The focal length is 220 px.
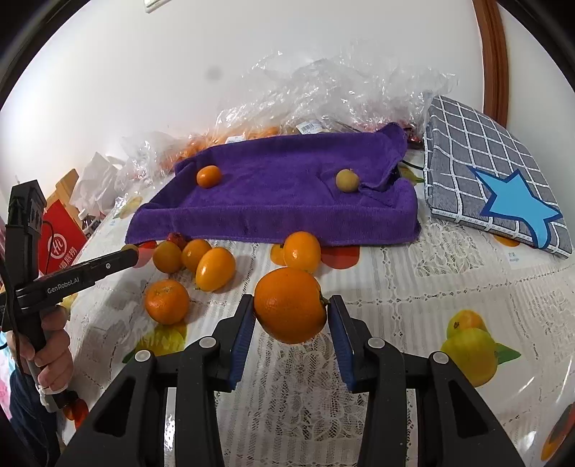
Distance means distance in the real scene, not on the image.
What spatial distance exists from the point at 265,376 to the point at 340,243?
0.412 feet

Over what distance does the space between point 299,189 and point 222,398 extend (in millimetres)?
240

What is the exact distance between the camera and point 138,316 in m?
0.178

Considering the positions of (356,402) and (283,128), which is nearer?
(356,402)

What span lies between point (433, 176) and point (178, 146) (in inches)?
19.54

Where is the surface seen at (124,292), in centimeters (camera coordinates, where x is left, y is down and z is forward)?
(20.1, 5.8, 20.5)

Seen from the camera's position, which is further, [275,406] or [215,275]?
[215,275]

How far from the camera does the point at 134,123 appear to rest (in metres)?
0.484

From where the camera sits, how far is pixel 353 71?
27.7cm

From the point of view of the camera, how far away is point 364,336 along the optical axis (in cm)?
7.9

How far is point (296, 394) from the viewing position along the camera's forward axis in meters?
0.117

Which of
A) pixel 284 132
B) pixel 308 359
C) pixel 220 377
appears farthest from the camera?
pixel 284 132

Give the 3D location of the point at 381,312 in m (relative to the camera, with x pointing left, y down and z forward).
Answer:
(-0.066, 0.050, 0.148)

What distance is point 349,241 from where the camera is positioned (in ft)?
0.624

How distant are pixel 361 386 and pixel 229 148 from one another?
416 millimetres

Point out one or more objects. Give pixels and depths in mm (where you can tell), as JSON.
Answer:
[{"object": "bright orange", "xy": [290, 310], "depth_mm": 98}, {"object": "deep purple towel", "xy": [280, 201]}, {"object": "desk cloth", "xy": [413, 287], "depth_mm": 155}, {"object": "grey cushion", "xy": [478, 172]}]

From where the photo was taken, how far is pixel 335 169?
0.291m

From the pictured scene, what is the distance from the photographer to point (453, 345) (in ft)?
0.373
